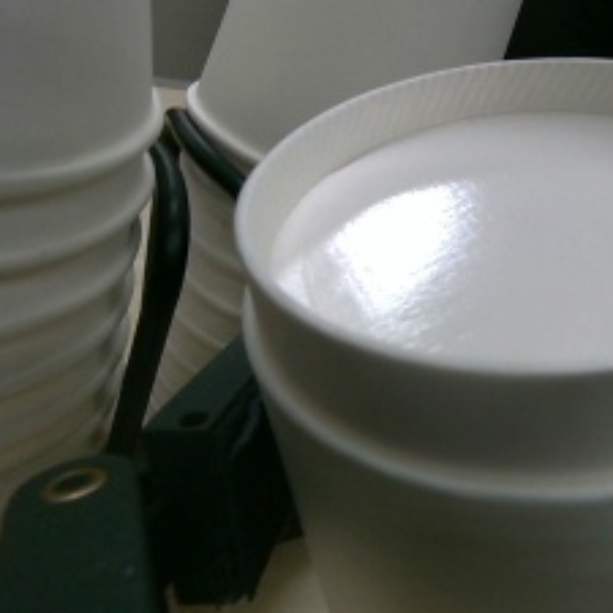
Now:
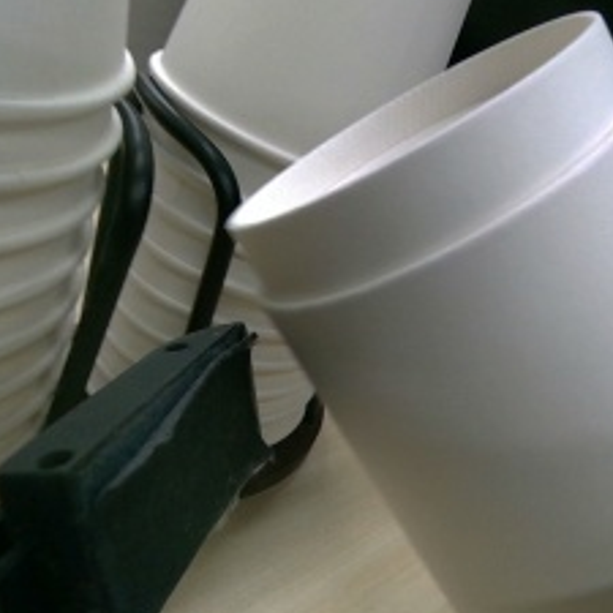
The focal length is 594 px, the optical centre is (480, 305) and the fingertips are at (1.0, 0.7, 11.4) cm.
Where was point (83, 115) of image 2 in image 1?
[109, 173]
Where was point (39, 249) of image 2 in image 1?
[75, 317]
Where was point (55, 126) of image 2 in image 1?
[79, 190]
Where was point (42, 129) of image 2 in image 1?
[63, 195]
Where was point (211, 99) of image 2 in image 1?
[247, 135]
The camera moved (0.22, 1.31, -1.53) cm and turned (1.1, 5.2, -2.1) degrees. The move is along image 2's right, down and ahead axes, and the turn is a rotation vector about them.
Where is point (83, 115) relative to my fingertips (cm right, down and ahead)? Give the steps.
Same point in image 1: (109, 173)
Lens distortion: small
Corrected for the turn = (109, 173) rotated by (-1.1, -5.2, 2.1) degrees = (37, 162)
Disparity in y = 162 - 115 = 47 px
Pixels from centre = 162 - 305 = -143 px
Depth = (focal length · move down - pixels from centre · move ahead) / disparity = (594 · 1.31 - (-143) · (-1.53)) / 47 = (778.14 - 218.79) / 47 = 559.35 / 47 = 11.9 cm
Right of the camera ≈ -8.1 cm
Down from the camera ≈ -3.9 cm
Offset = (right, down, depth) - fingertips = (-8.1, -3.9, 11.9) - (1.0, 0.7, 11.4) = (-9.1, -4.6, 0.5) cm
Between the fingers? no
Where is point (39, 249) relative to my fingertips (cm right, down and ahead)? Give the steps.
Same point in image 1: (75, 317)
Lens distortion: small
Corrected for the turn = (75, 317) rotated by (-1.1, -5.2, 2.1) degrees = (-10, 313)
Disparity in y = 313 - 249 = 64 px
Pixels from centre = 313 - 305 = 8 px
Depth = (focal length · move down - pixels from centre · move ahead) / disparity = (594 · 1.31 - 8 · (-1.53)) / 64 = (778.14 - (-12.24)) / 64 = 790.38 / 64 = 12.3 cm
Right of the camera = (x - centre x) · depth / focal length = (39 - 480) · 12.3 / 594 = -9.1 cm
Down from the camera = (y - centre y) · depth / focal length = (249 - 305) · 12.3 / 594 = -1.2 cm
Offset = (right, down, depth) - fingertips = (-9.1, -1.2, 12.3) - (1.0, 0.7, 11.4) = (-10.1, -1.9, 0.9) cm
Between the fingers? no
